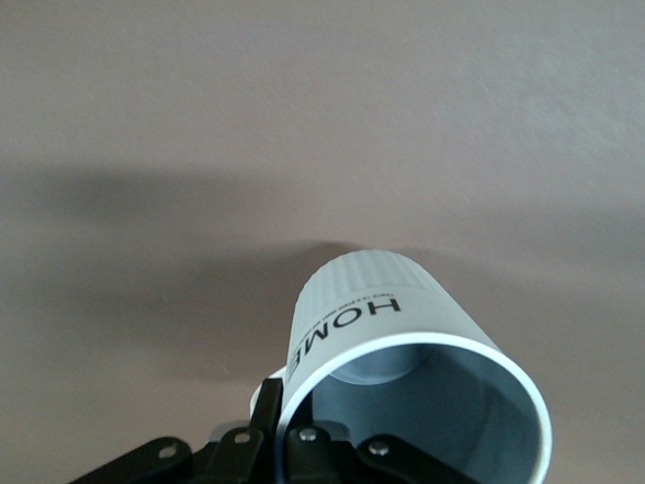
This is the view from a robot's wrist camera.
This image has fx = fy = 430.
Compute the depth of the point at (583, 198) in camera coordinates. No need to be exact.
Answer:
I'd estimate 25 cm.
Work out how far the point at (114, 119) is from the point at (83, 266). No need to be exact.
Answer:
About 9 cm.
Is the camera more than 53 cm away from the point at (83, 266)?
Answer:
no
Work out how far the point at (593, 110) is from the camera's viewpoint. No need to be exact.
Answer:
Roughly 23 cm.
